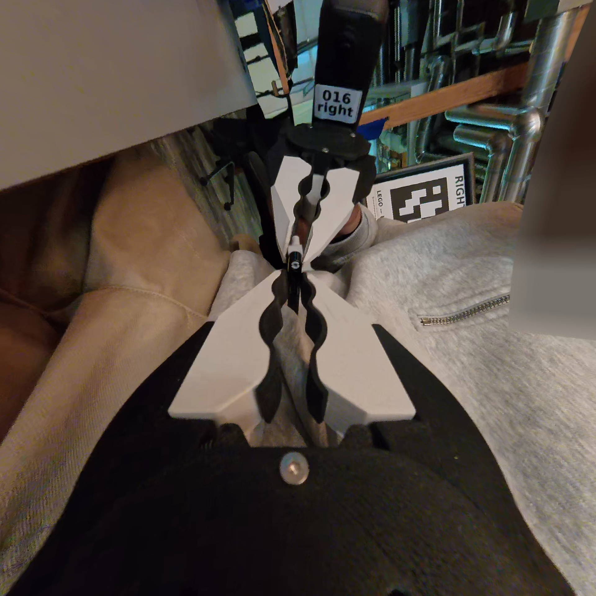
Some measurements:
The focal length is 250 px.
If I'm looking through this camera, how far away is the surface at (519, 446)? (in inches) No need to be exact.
Approximately 5 in
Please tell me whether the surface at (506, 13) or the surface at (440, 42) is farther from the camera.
The surface at (440, 42)
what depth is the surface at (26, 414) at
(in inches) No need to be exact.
Approximately 3 in
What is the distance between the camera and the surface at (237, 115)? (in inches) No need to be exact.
Approximately 116 in
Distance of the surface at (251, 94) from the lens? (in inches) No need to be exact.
Approximately 18 in
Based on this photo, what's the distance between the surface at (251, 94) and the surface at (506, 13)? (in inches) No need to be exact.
Approximately 120 in
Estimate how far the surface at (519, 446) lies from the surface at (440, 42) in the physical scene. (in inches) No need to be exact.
Approximately 190 in
